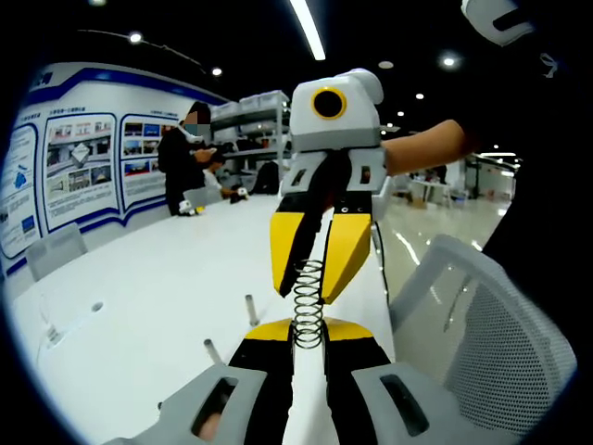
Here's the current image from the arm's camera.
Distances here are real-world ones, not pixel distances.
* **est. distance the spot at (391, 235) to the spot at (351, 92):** 2.883 m
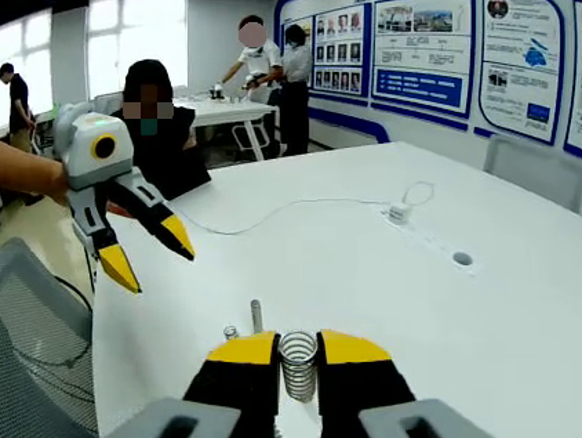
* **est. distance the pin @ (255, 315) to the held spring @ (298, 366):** 0.222 m
